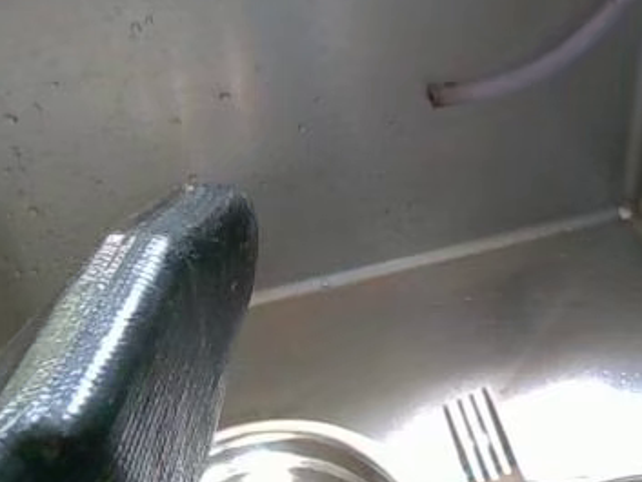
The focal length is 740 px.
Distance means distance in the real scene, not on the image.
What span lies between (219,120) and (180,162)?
0.031 meters

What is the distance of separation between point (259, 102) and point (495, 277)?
0.624 ft

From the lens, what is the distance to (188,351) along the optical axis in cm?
7.7

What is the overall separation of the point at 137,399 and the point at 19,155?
335mm

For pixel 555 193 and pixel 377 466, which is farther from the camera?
pixel 555 193

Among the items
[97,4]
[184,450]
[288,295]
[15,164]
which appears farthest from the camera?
[288,295]

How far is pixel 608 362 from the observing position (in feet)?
1.313

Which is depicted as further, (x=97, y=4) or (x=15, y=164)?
(x=15, y=164)

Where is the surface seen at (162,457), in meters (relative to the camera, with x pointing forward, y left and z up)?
(0.072, 0.015, -0.020)

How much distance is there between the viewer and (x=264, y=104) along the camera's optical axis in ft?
1.249

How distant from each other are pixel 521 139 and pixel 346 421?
0.195 m

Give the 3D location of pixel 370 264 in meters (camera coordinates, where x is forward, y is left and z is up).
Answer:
(0.469, -0.031, -0.014)

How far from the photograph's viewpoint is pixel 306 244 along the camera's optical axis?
0.445 meters

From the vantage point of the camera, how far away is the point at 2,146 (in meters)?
0.364

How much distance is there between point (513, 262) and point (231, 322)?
15.52 inches

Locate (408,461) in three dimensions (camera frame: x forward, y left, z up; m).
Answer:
(0.373, -0.044, -0.110)

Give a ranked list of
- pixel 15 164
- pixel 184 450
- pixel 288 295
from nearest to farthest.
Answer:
pixel 184 450 < pixel 15 164 < pixel 288 295

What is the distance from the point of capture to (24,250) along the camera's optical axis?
1.325ft

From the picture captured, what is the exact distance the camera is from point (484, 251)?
477mm

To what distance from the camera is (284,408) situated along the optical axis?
40.7 centimetres

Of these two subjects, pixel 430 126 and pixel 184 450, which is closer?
pixel 184 450

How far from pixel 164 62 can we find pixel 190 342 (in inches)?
11.80

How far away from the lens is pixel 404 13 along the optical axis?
36.5cm
